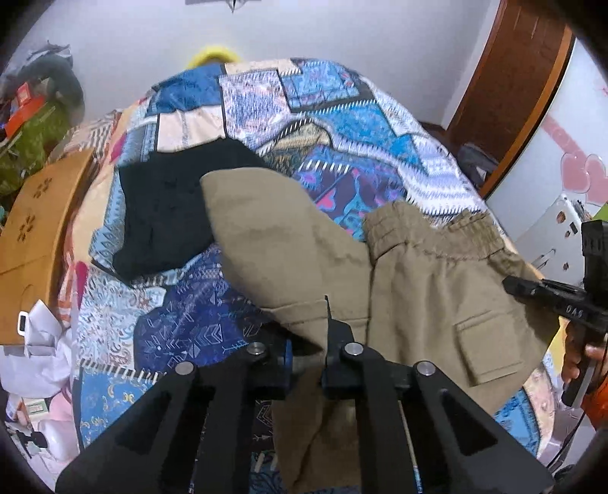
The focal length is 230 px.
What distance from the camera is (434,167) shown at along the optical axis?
0.450m

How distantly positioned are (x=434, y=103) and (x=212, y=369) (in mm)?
2460

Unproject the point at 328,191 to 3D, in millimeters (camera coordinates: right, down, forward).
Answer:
(27, -62, 263)

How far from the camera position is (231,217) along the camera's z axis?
0.311ft

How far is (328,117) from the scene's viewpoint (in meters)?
0.511

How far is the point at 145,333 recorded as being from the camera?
18.0 centimetres

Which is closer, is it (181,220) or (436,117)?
(181,220)

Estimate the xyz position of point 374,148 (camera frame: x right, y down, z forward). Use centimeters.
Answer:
(11.7, -16.2, 35.5)

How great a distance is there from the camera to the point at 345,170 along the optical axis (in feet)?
0.919

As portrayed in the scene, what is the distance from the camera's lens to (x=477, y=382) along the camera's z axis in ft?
0.346

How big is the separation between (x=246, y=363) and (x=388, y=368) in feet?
0.155

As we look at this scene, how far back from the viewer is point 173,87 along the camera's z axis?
0.435 metres

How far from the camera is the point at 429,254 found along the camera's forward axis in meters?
0.177

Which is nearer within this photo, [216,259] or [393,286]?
[393,286]

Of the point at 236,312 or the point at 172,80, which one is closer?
the point at 236,312

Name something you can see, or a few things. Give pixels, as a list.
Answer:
- patchwork bedspread [342, 125]

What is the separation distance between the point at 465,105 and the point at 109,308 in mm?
2646

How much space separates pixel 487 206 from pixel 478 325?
4.930ft
